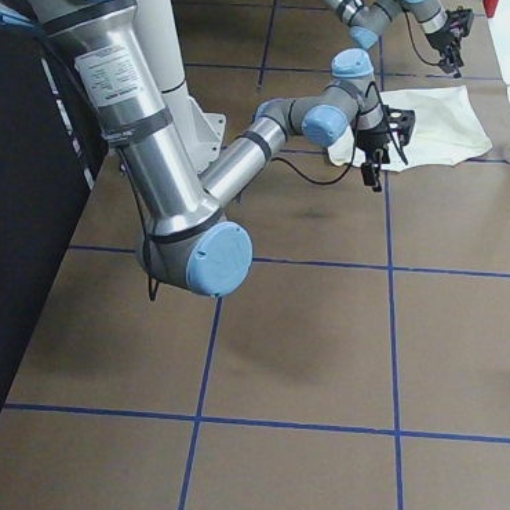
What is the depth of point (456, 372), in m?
1.083
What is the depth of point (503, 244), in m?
1.281
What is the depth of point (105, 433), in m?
1.003
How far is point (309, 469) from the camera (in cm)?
96.6
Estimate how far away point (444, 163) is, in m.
1.444
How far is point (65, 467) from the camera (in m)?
0.965
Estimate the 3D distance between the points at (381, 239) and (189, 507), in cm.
74.9
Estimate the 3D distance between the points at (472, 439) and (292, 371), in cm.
38.1
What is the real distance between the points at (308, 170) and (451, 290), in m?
0.526
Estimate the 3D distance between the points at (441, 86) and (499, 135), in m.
0.277
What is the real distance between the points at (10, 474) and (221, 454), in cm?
39.5
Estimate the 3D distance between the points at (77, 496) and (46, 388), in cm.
24.2
